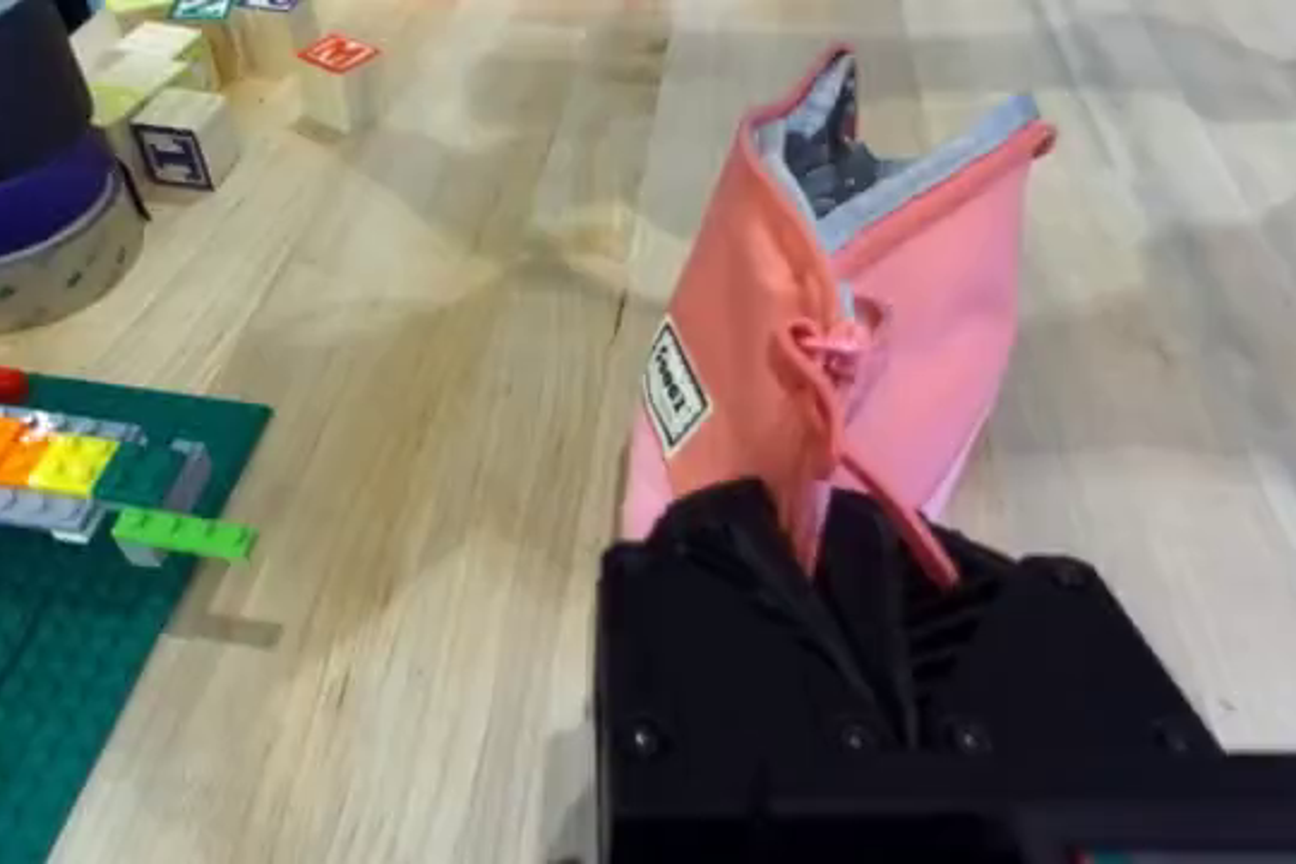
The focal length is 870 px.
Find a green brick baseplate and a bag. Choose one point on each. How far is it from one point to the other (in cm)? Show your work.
Green brick baseplate: at (178, 531), depth ≈ 20.3 cm
Bag: at (834, 337), depth ≈ 18.0 cm
Gap across the image ≈ 15.1 cm
Depth gap = 20.3 - 18.0 = 2.3 cm
Total distance = √(gap across the image² + depth gap²) = √(15.1² + 2.3²) = 15.3 cm
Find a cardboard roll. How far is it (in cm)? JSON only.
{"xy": [1, 296], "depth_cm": 30.8}
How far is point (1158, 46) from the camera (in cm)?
51.1
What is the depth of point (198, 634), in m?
0.245
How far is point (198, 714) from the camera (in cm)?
23.0
